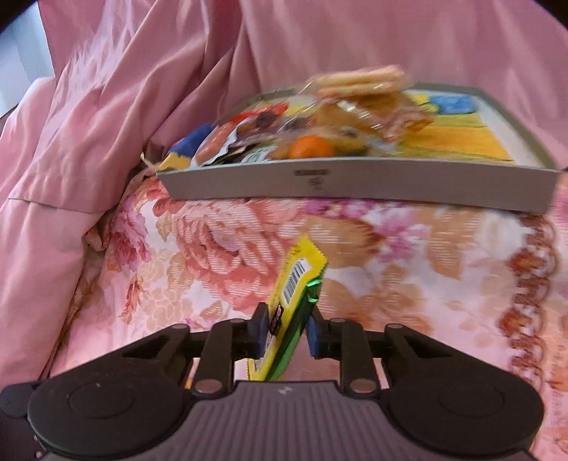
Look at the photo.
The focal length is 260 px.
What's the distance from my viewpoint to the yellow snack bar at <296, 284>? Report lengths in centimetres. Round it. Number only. 11
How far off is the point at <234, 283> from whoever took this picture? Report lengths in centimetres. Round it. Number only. 24
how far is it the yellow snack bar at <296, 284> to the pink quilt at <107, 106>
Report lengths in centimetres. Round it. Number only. 40
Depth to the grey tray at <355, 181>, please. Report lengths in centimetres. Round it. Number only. 16
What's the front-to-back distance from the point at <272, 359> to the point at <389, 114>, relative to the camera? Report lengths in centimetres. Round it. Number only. 5
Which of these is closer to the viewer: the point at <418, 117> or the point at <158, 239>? point at <418, 117>
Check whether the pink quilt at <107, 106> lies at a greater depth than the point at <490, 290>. Yes
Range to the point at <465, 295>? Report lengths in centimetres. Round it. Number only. 16
